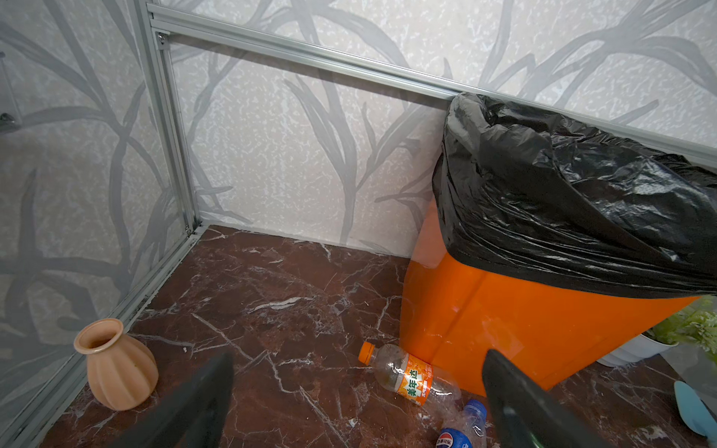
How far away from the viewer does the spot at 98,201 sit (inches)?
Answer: 16.1 in
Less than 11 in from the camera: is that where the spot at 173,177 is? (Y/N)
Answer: N
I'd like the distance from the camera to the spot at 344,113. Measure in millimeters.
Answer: 512 mm
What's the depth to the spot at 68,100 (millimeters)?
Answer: 343 mm
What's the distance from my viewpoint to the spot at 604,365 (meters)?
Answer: 0.529 m
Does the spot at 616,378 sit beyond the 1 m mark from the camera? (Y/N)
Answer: N
